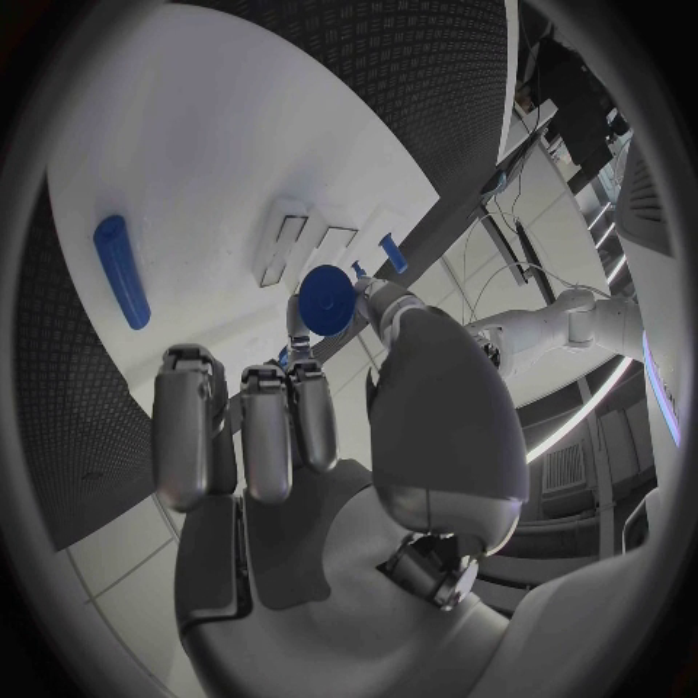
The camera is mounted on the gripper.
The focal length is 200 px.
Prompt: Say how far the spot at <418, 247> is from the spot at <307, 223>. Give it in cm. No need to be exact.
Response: Estimated: 46 cm.

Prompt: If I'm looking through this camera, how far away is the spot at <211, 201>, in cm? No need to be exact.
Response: It's roughly 7 cm from the lens.

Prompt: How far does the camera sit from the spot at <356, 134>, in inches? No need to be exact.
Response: About 4 in from the camera.

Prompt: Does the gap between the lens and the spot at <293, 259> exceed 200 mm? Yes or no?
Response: no

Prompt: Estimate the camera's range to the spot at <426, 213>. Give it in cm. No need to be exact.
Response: About 30 cm.

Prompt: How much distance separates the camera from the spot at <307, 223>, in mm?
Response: It's 120 mm away.

